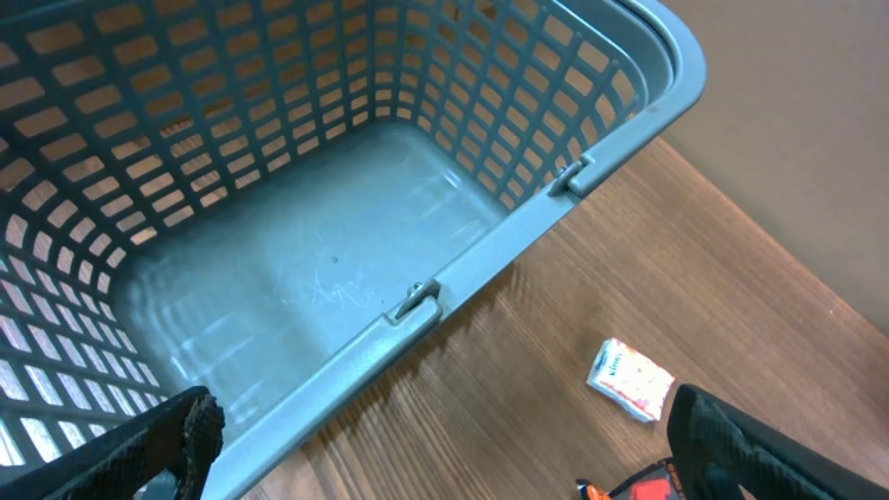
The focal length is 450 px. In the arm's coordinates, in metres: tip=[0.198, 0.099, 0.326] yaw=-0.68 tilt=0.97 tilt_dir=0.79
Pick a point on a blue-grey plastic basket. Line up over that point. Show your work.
Blue-grey plastic basket: pixel (288, 164)
Where the gripper would land: (380, 477)
Error right in the image ≈ -0.122 m
Error up in the image ≈ 0.291 m
Image right, in the arm's axes = (cos(yaw), sin(yaw)) = (cos(-0.68), sin(-0.68)) = (0.778, -0.629)
Image up, in the arm's axes = (-sin(yaw), cos(yaw)) = (0.629, 0.778)
Move = error right × image right + error up × image up = -0.122 × (0.778, -0.629) + 0.291 × (0.629, 0.778) = (0.088, 0.303) m
New position = tip + move = (0.198, 0.099) + (0.088, 0.303) = (0.286, 0.402) m
Distance to move = √(0.088² + 0.303²) = 0.316 m
Lined up before the move (within 0.02 m)? 0.316 ≥ 0.02, so no
